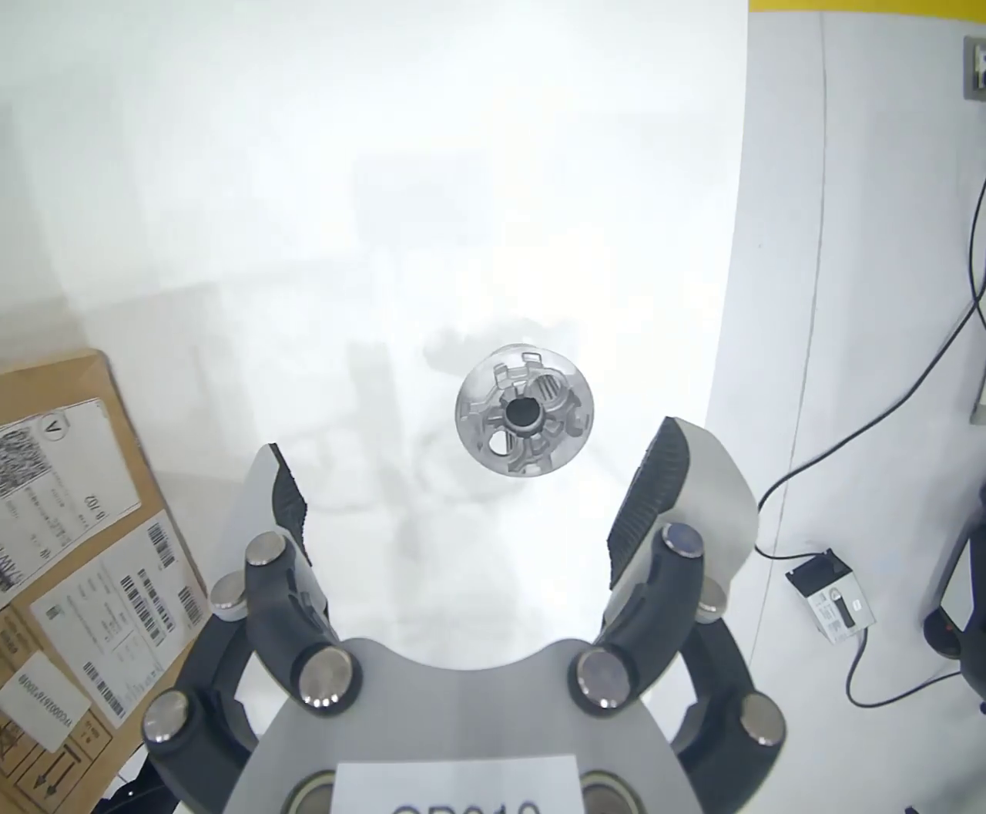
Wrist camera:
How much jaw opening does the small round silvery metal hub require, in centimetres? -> Approx. 5.5 centimeters
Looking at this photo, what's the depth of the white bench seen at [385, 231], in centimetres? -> Approx. 18.5 centimeters
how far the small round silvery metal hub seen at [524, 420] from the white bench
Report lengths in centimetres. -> Approx. 11.7 centimeters
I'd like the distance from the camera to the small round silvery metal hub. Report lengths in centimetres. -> Approx. 15.0 centimeters
